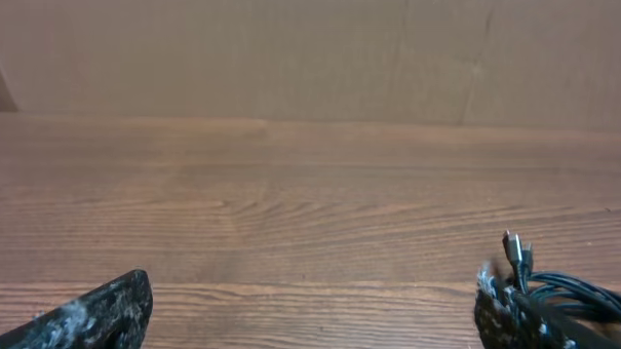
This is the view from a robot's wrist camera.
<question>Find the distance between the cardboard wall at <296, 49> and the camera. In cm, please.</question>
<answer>55.8 centimeters.</answer>
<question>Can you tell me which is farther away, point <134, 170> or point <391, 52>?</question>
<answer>Point <391, 52>.</answer>
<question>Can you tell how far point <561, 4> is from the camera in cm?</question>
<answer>53.0 centimeters.</answer>
